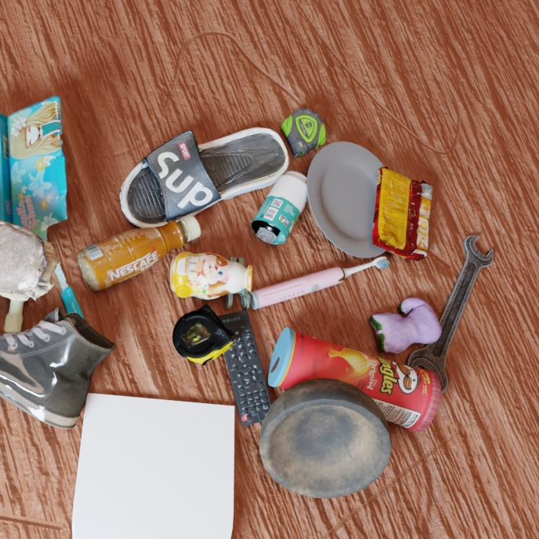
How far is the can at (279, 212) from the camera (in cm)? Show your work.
Opposite edges: (301, 173), (263, 241)
Physical size across the line of sight ≈ 11.1 cm
Size in the image = √((301 - 263)² + (241 - 173)²) = 78 px
Focal length ≈ 710 px
Depth = focal length × physical size / size in the image = 710 × 11.1 / 78 = 101.0 cm
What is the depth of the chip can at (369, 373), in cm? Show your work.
Opposite edges: (272, 354), (437, 406)
Physical size across the line of sight ≈ 23.3 cm
Size in the image = √((437 - 272)² + (406 - 354)²) = 173 px
Depth = focal length × physical size / size in the image = 710 × 23.3 / 173 = 95.6 cm
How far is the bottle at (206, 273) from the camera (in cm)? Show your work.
Opposite edges: (169, 274), (252, 279)
Physical size across the line of sight ≈ 11.0 cm
Size in the image = √((252 - 169)² + (279 - 274)²) = 83 px
Depth = focal length × physical size / size in the image = 710 × 11.0 / 83 = 94.1 cm
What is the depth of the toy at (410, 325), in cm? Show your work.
Opposite edges: (377, 337), (435, 314)
Physical size across the line of sight ≈ 9.1 cm
Size in the image = √((435 - 377)² + (337 - 314)²) = 62 px
Depth = focal length × physical size / size in the image = 710 × 9.1 / 62 = 104.2 cm
